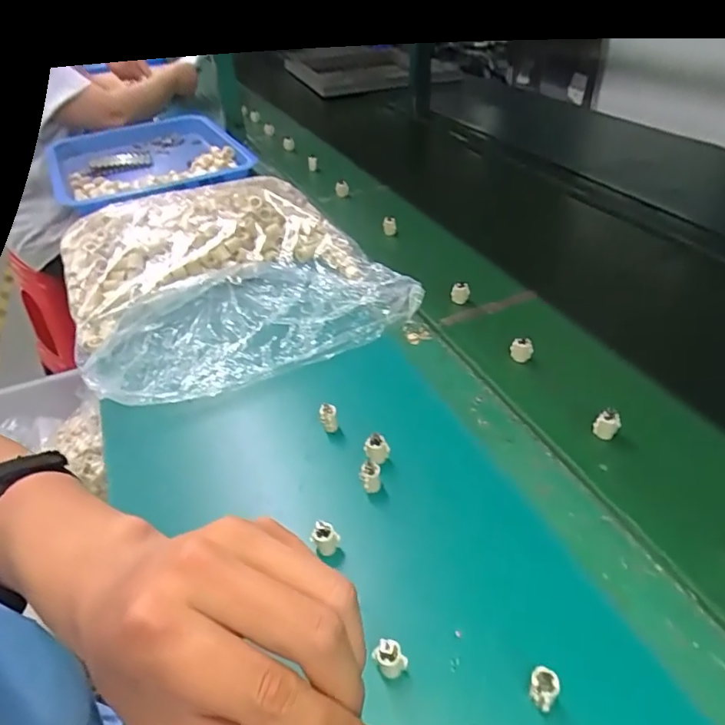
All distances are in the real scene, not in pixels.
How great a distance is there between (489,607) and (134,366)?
43.0cm

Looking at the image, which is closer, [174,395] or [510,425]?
[510,425]

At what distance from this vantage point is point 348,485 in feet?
1.597

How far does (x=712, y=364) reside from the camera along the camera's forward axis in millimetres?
677

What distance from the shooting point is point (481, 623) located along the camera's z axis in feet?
1.142

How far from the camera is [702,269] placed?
681 mm

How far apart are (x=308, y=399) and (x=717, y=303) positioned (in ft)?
1.672

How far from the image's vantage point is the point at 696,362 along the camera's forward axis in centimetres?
68.8

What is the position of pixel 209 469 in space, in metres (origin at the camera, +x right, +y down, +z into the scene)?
(-0.154, 0.108, 0.550)

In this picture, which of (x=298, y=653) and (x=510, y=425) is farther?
(x=510, y=425)

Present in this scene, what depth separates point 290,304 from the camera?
0.642 m

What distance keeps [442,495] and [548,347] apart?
0.231 meters

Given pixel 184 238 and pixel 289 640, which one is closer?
pixel 289 640

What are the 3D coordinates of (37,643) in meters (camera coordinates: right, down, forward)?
(-0.172, 0.149, 0.289)

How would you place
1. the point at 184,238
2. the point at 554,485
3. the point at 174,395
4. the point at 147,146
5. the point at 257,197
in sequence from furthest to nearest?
the point at 147,146 → the point at 257,197 → the point at 184,238 → the point at 174,395 → the point at 554,485

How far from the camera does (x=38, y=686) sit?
29.2cm

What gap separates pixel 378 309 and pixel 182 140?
0.919 metres

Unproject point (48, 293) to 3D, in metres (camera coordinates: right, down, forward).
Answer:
(-0.839, -0.183, 1.458)

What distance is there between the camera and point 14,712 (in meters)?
0.280

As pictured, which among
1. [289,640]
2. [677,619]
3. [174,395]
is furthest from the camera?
[174,395]

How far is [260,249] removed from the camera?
744mm

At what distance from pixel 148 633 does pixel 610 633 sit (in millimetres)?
289

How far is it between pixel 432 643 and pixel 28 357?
1.844 metres
